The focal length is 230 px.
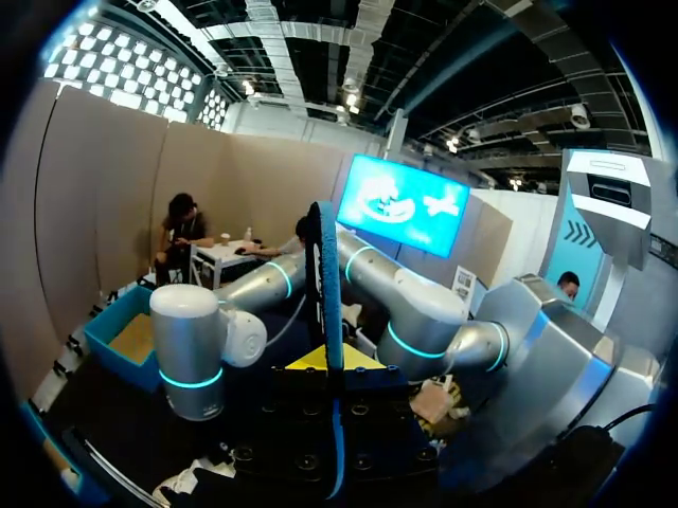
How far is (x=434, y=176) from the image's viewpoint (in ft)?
5.270

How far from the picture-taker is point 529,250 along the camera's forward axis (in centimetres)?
203.0

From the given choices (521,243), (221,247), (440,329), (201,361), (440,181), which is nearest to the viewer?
(201,361)

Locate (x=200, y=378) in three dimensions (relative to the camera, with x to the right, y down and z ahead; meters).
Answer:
(-0.171, 0.149, 0.213)

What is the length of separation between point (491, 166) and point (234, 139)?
7.926 meters

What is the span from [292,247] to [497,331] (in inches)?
73.60

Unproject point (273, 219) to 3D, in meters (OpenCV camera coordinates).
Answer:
(-0.669, -0.416, 2.266)

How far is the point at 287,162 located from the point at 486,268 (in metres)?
2.640

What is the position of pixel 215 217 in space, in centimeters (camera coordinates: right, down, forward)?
(-144.9, -49.6, 235.4)

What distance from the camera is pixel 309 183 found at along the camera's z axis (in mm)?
2159

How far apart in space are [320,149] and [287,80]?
5.163 m

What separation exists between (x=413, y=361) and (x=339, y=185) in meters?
2.030

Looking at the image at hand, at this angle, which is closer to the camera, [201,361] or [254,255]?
[201,361]

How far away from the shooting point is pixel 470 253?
2.226m

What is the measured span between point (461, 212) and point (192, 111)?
23.288 feet

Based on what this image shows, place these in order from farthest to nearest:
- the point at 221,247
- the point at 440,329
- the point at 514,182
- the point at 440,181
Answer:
the point at 514,182, the point at 221,247, the point at 440,181, the point at 440,329

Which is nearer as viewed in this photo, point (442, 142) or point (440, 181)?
point (440, 181)

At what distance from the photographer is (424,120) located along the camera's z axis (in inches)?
237.06

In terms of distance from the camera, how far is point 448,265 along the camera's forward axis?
85.96 inches

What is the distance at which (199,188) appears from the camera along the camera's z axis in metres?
2.195

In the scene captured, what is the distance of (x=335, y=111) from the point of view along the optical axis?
6611 millimetres

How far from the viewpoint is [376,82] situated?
4.988 m

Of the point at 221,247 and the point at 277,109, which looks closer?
the point at 221,247
